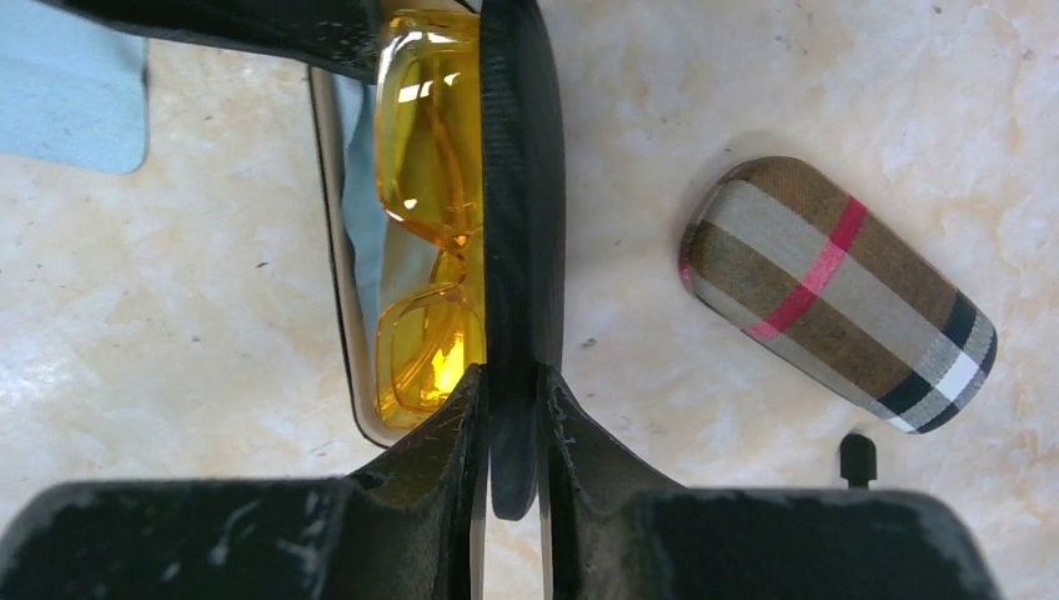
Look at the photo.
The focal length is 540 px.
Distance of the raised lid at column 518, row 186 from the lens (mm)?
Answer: 125
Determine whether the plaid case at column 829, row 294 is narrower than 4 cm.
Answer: No.
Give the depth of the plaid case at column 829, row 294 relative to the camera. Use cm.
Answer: 19.3
